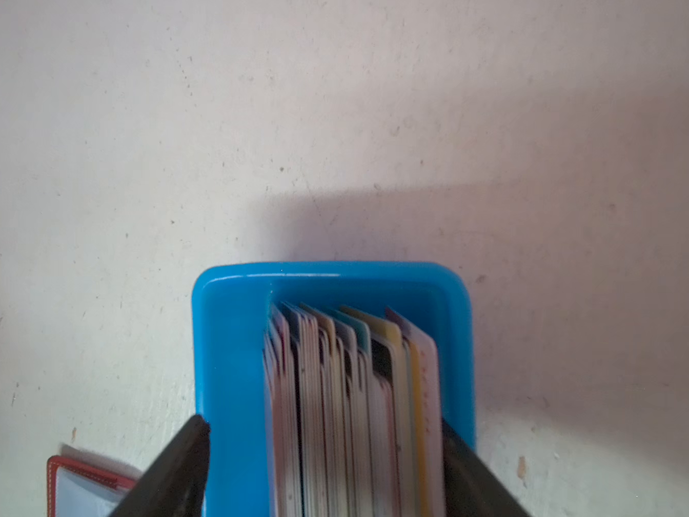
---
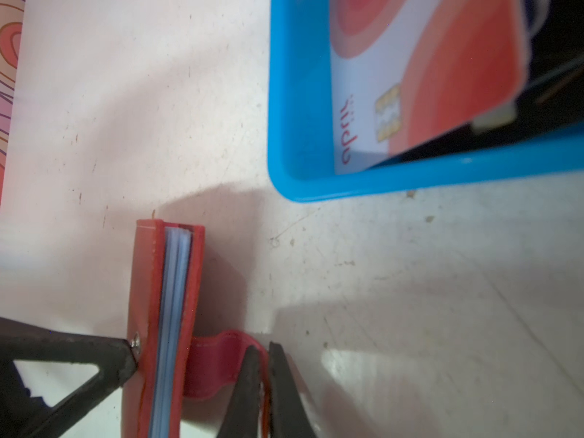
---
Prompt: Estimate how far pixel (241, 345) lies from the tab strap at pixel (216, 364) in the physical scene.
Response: ~1.2 centimeters

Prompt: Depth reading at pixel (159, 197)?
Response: ~14.9 centimeters

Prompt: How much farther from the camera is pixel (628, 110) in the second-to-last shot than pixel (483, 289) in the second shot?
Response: 4.0 centimeters

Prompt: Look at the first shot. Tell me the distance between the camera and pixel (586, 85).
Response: ~12.1 centimeters

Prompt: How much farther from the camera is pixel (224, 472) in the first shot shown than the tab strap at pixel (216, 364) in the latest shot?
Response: 2.9 centimeters

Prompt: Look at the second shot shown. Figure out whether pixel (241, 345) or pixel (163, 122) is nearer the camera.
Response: pixel (241, 345)

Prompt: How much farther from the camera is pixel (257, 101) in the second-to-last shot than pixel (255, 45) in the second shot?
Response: 3.6 centimeters

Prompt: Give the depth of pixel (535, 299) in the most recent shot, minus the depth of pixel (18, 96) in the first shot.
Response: -14.8 centimeters

